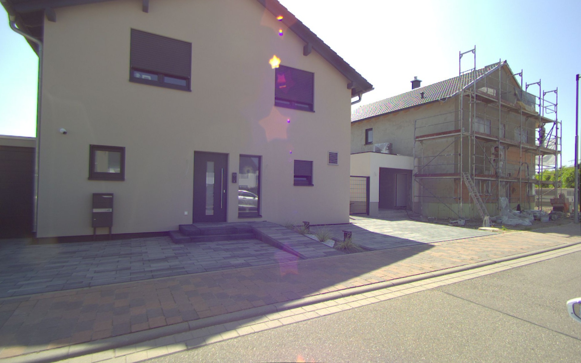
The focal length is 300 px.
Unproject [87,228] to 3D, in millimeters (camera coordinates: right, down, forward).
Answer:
(-5223, 1093, 7574)

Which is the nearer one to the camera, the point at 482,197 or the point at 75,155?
the point at 75,155

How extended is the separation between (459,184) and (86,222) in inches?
649

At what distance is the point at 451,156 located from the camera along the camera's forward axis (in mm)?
15474

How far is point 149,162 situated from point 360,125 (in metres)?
15.8

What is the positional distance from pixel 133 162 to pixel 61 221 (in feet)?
6.93

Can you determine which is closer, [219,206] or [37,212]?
[37,212]

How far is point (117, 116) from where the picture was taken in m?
7.88

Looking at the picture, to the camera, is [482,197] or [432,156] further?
[432,156]

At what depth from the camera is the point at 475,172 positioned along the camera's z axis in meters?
14.8

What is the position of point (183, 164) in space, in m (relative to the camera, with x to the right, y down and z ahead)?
(-3.19, -0.55, 8.69)

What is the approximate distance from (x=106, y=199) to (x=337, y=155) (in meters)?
7.64

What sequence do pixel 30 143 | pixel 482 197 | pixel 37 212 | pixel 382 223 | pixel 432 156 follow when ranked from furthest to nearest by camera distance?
pixel 432 156 > pixel 482 197 > pixel 382 223 > pixel 30 143 > pixel 37 212

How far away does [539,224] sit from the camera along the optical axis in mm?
11897

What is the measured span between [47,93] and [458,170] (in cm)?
1544

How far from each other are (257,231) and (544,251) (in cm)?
686

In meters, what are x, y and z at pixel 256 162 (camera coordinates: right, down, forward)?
(-1.23, -0.69, 9.99)

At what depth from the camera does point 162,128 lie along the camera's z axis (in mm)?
8417

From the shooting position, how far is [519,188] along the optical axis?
19852 mm

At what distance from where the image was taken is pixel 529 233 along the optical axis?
9.31m

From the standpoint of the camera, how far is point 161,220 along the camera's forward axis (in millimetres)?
8392

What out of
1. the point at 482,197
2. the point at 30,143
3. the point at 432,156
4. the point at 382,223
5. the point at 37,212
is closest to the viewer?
the point at 37,212

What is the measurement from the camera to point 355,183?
15630 millimetres
